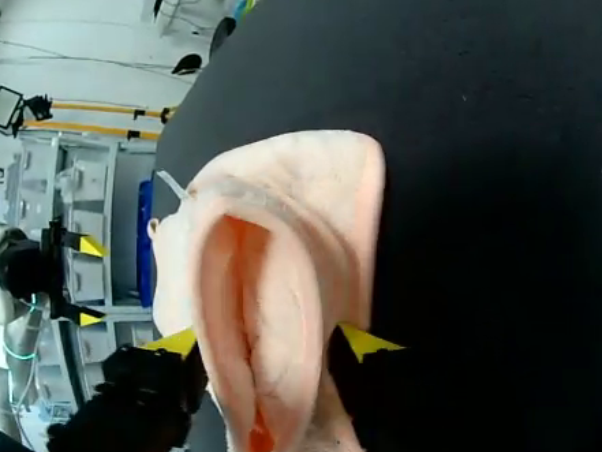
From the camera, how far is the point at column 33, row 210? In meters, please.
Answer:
1.366
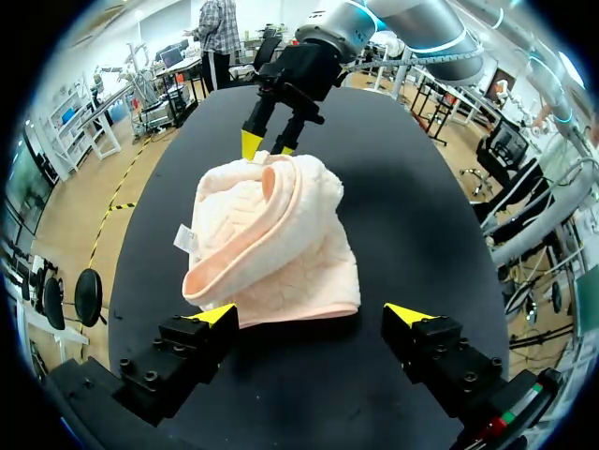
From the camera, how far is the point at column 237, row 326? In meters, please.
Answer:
0.105
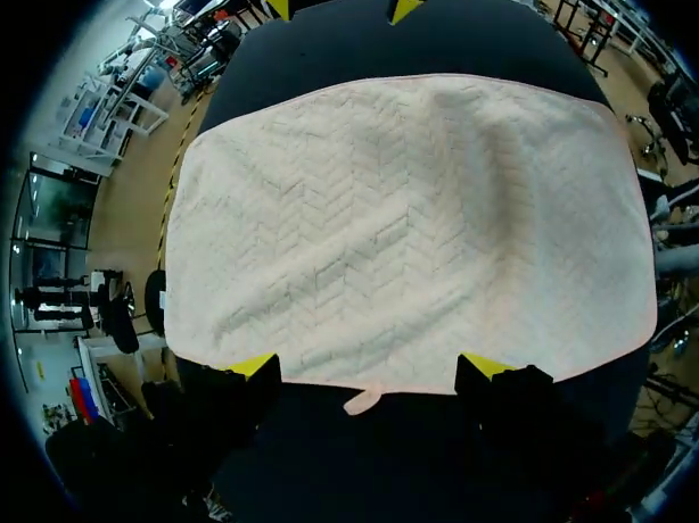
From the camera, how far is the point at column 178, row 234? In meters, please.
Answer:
0.272
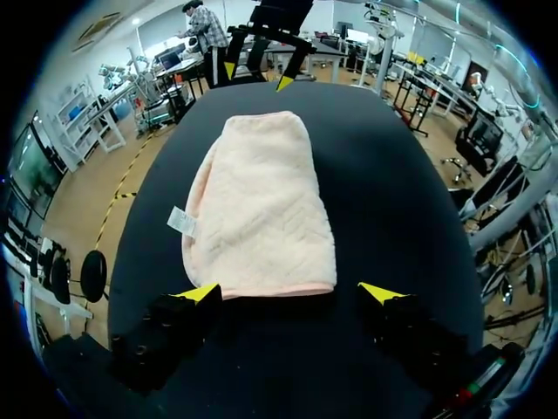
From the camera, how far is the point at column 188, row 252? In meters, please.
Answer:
0.218
